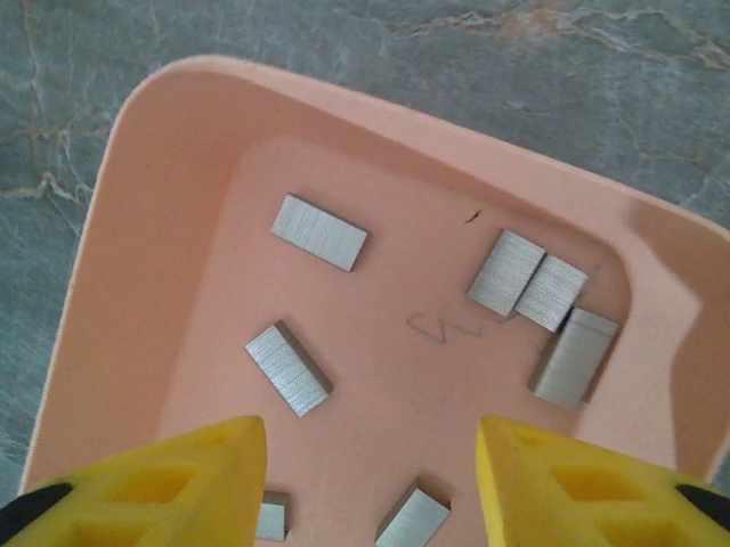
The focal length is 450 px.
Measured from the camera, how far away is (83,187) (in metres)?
0.139

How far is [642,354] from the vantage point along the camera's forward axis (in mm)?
117

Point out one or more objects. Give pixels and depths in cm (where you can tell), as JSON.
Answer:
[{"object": "bent wire", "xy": [444, 335]}, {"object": "staples", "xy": [286, 367], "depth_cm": 13.0}, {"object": "salmon-pink tray", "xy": [137, 182], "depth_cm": 10.3}]

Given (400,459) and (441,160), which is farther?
(400,459)

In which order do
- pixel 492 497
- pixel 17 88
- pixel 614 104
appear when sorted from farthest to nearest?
1. pixel 17 88
2. pixel 614 104
3. pixel 492 497

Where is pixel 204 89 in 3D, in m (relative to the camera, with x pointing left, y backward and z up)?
(0.035, -0.094, 0.038)

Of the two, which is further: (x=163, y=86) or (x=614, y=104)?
(x=614, y=104)

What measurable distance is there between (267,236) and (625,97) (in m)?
0.105

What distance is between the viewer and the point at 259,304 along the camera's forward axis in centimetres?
13.4

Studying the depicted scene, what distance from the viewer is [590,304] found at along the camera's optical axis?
118 millimetres

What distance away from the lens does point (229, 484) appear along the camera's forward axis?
0.072m

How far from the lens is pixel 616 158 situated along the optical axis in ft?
0.387

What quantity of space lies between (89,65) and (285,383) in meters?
0.113

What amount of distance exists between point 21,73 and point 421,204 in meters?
0.131

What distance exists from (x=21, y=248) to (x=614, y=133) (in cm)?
18.4

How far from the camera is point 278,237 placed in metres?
0.130

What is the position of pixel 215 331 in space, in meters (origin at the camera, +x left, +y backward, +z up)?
(0.048, -0.138, -0.019)

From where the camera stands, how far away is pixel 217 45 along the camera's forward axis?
12.8 cm
